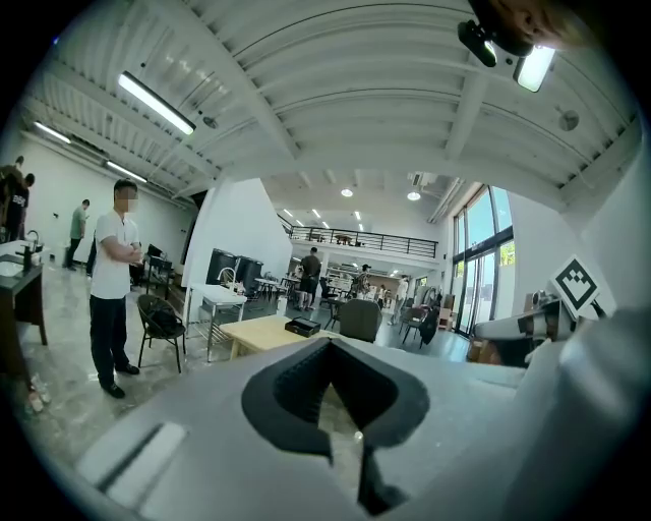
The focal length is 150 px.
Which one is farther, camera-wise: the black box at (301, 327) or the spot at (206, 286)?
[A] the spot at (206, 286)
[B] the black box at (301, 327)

[A] the spot at (206, 286)

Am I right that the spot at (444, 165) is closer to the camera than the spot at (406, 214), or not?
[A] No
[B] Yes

[B] Yes

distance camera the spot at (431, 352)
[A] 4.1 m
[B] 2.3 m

[B] 2.3 m

